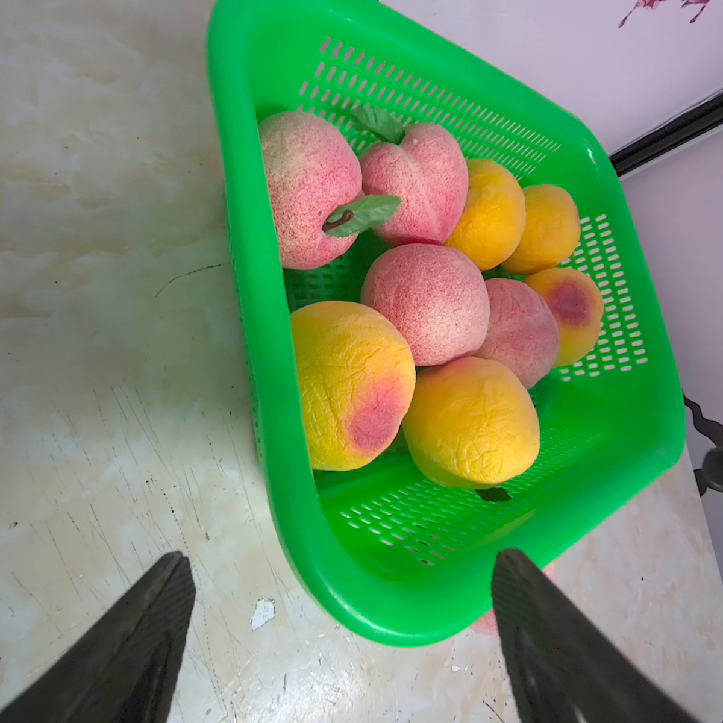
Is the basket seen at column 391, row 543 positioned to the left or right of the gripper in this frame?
Relative to the gripper, the basket is on the right.
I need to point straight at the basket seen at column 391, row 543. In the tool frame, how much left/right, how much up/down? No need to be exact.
Aligning the claw with the basket seen at column 391, row 543 in the gripper frame takes 24 millimetres right and 65 millimetres down.
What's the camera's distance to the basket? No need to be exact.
Along the camera's viewing axis, the basket is 179 millimetres out.
